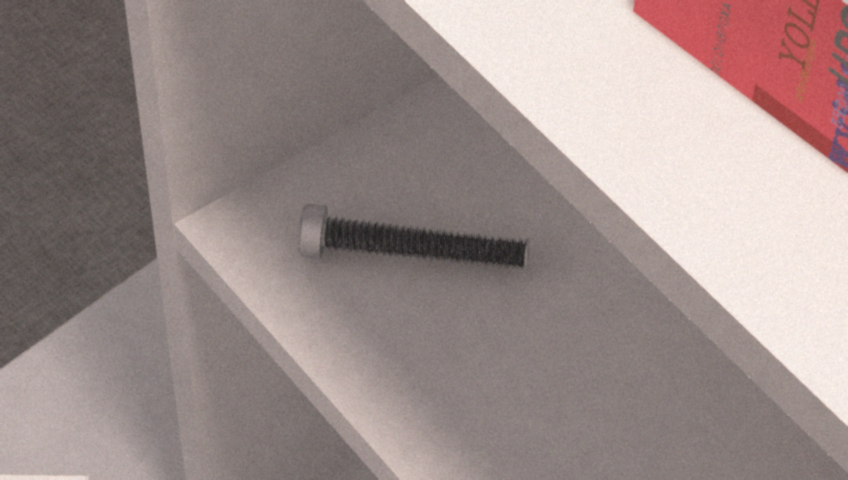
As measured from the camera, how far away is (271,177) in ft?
2.204

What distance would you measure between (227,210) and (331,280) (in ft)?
0.132

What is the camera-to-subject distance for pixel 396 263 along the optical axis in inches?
25.69

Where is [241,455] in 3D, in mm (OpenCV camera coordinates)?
(-63, 74, 777)

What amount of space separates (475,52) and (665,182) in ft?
0.161

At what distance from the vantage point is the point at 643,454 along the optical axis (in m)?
0.614

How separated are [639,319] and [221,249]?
0.123m

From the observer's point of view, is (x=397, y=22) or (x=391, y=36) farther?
(x=391, y=36)

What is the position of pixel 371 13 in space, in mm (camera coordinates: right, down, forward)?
(-15, -66, 654)

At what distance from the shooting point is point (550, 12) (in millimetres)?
461

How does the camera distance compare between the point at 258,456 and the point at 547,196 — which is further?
the point at 258,456

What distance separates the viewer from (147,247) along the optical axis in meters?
1.911

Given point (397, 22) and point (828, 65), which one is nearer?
point (828, 65)

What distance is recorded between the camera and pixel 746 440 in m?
0.617

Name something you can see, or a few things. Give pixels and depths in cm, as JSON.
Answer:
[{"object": "bolt", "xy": [402, 241], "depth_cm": 64.3}]

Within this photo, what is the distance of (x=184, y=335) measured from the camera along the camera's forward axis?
705 millimetres

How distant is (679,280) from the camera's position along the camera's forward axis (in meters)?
0.424

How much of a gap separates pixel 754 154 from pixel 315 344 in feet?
0.731
